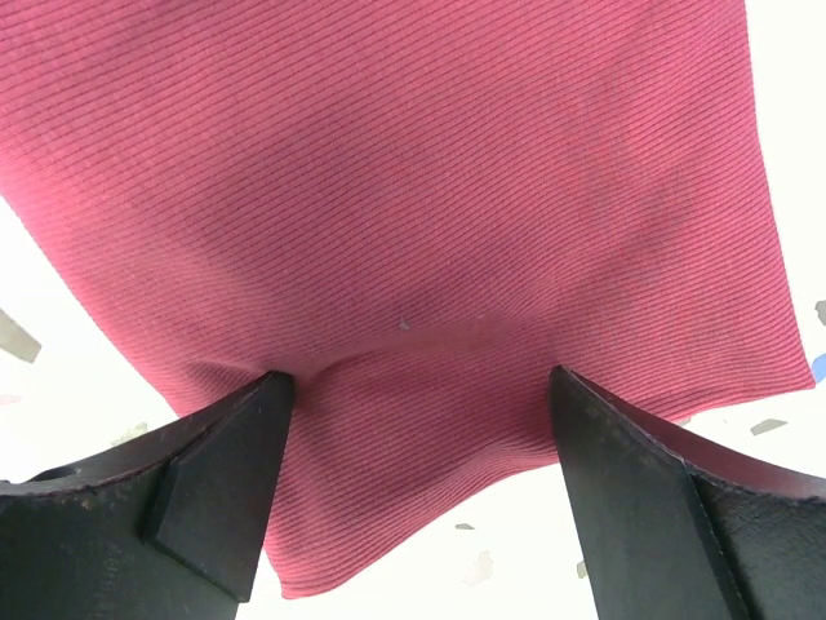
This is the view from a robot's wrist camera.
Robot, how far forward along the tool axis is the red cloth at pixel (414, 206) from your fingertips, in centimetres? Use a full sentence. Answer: Only counting the approach direction, the red cloth at pixel (414, 206) is forward of the fingertip plane by 2.3 centimetres.
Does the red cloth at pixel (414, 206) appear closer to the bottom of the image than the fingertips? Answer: No.
